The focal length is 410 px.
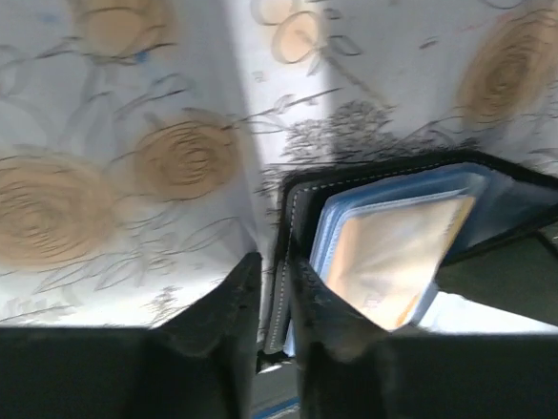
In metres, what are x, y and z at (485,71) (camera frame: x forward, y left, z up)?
(0.125, -0.064, 0.043)

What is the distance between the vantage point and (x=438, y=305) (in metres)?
0.202

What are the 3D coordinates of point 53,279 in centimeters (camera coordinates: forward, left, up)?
(12.2, 6.8, -2.1)

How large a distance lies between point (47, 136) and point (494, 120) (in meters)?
0.139

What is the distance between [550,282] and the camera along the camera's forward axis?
14.1cm

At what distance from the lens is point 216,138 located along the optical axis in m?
0.108

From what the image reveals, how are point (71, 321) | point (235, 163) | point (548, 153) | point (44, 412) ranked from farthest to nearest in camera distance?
point (548, 153) > point (71, 321) > point (235, 163) > point (44, 412)

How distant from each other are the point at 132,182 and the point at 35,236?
30 millimetres

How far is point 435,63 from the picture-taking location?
0.116 m

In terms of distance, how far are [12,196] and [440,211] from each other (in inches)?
5.18

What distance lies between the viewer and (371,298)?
0.553 ft

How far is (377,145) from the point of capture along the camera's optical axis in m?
0.131

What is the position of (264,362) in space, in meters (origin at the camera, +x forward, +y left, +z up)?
(0.213, 0.007, -0.079)

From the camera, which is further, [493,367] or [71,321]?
[71,321]

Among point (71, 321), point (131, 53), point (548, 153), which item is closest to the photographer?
point (131, 53)

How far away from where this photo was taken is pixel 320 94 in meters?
0.110

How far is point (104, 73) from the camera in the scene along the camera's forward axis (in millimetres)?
87

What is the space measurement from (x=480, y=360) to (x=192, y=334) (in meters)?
0.054

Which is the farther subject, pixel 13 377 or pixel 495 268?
pixel 495 268

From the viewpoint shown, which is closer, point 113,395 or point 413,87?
point 113,395

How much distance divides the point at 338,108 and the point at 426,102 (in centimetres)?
3.1

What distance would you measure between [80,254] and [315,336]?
0.079 metres

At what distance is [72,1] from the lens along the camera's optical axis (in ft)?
0.250
